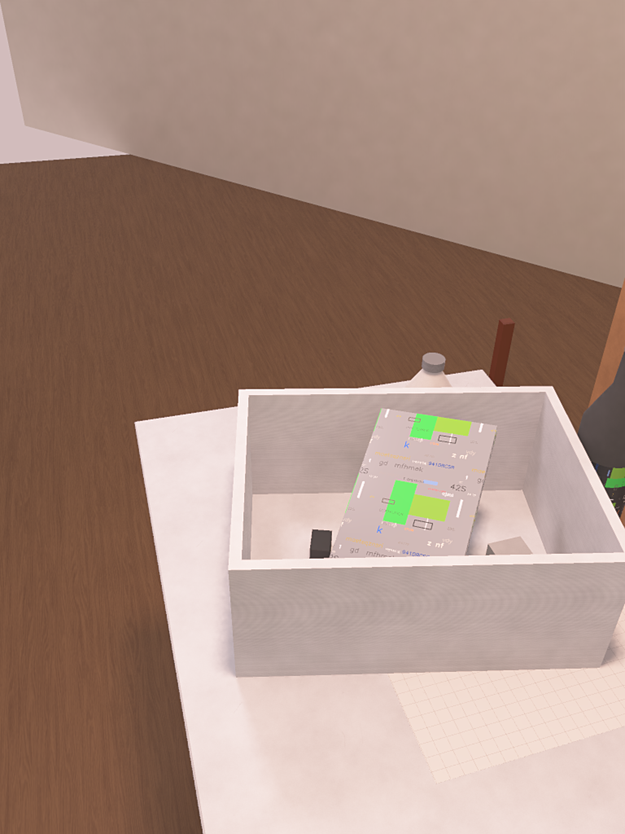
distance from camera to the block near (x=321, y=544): 96.1 centimeters
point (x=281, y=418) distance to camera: 99.3 centimeters
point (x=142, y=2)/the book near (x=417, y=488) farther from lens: point (x=142, y=2)
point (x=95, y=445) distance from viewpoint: 262.5 centimeters
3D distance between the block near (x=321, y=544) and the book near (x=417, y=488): 15.2 centimeters
